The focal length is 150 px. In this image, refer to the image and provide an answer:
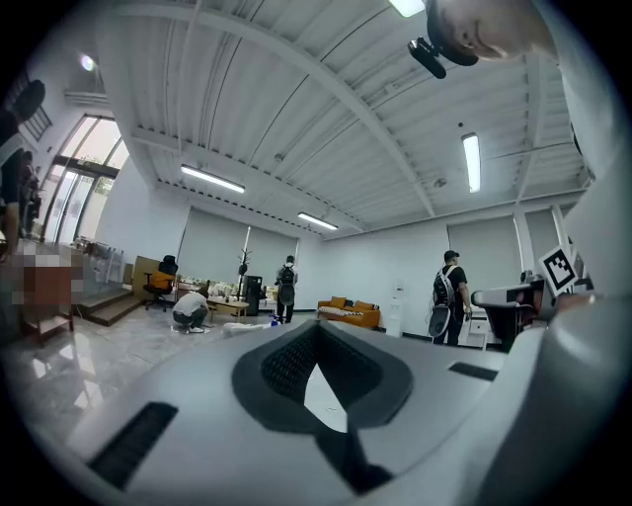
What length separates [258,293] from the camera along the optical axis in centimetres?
371.6

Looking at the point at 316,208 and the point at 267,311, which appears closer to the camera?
the point at 316,208

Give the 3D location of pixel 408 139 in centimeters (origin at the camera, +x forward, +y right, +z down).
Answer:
(146.5, 118.5, -142.6)

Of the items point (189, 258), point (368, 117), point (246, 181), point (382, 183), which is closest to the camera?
point (368, 117)

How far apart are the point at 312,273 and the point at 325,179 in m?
3.463

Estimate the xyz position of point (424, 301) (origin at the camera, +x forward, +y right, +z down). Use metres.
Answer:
(2.754, 2.374, 1.125)

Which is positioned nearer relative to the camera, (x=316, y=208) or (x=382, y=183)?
(x=382, y=183)

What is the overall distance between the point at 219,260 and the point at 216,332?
221.5 centimetres

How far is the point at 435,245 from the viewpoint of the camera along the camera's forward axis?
2.856m

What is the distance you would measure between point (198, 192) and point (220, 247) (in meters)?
1.605

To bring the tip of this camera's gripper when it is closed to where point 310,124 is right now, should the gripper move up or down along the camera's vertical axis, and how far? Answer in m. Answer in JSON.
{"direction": "up", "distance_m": 1.600}

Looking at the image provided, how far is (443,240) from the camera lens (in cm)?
274.2

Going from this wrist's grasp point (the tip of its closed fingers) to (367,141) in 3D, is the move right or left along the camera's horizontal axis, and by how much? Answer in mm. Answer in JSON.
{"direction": "right", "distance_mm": 671}

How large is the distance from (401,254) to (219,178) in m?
4.241

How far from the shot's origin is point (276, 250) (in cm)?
479.9

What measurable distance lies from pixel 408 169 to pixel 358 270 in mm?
3101

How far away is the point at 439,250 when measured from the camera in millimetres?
2770

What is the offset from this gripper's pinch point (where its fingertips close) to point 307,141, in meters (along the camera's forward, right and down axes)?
(1.653, -0.121, -1.541)

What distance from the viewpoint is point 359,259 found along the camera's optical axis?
4369 millimetres

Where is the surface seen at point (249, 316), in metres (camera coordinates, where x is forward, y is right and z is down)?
(3.310, -1.636, 1.626)

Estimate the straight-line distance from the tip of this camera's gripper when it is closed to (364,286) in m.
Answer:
4.239

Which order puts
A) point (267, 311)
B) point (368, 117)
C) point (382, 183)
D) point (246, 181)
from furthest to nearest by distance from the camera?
point (267, 311) → point (246, 181) → point (382, 183) → point (368, 117)

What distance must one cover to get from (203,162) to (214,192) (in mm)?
1427

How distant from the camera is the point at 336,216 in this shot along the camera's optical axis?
3605 millimetres

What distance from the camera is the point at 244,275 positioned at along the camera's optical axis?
3828mm

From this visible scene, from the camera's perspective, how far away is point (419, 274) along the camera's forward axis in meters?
3.007

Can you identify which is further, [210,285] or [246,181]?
[210,285]
